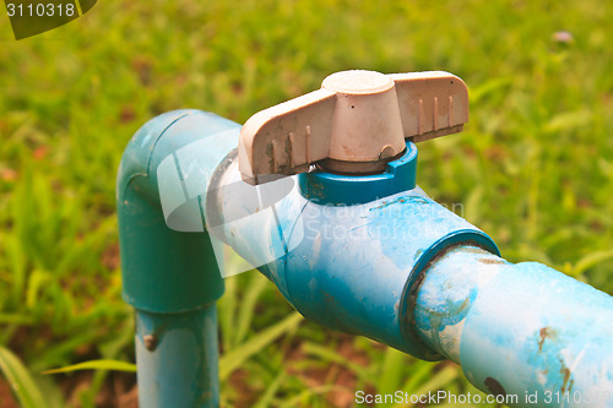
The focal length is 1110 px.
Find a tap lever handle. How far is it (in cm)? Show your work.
Location: (351, 123)
Edges: (238, 152), (466, 93)
Size in pixels = √((466 - 238)² + (152 - 93)²) = 236 px
Actual size ≈ 8.3 cm
Depth = focal length · actual size / size in pixels = 1110 · 8.3 / 236 = 39.0 cm
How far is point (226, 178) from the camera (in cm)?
43.2
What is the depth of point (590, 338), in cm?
34.0
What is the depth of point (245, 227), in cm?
42.1
